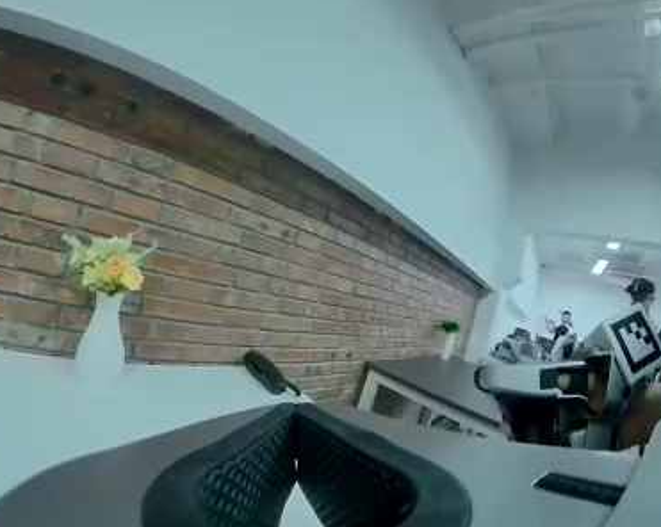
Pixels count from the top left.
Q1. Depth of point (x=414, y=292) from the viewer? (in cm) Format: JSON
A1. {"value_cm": 149.9}

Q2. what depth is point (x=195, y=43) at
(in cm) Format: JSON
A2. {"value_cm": 43.6}

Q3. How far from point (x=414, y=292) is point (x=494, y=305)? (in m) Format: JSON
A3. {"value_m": 1.591}

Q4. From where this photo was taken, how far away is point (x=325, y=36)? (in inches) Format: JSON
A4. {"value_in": 26.9}

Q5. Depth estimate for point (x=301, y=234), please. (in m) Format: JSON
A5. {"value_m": 0.878}

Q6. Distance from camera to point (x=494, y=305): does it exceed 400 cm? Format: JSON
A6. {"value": false}

